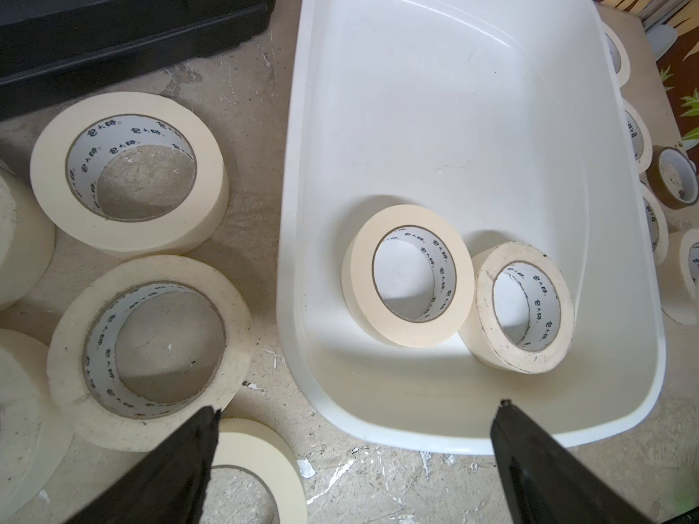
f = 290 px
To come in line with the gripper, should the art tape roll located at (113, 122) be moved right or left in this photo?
right

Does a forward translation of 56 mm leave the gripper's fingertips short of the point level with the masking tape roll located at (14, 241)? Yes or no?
yes

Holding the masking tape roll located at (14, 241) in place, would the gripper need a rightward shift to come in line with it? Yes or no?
no

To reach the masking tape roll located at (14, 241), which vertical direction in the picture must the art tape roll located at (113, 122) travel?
down

